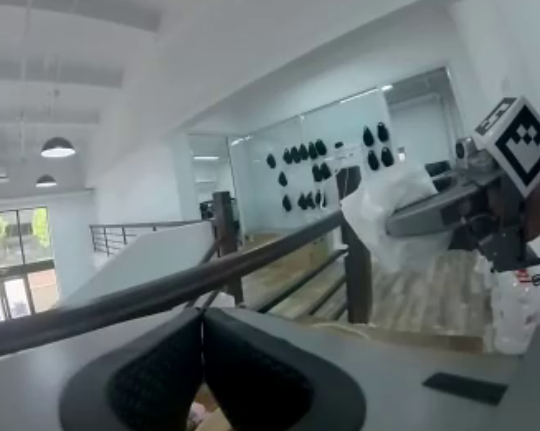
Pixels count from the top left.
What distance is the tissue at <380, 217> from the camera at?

Estimated at 25.8 centimeters.

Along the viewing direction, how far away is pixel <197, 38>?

Around 229.2 centimeters.

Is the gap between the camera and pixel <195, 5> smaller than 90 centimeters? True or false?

false

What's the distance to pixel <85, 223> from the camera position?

It's about 528.7 centimeters away.

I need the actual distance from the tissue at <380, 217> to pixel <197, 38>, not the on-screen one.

Somewhere around 295.0 centimeters.

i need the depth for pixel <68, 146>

270.3 centimeters.

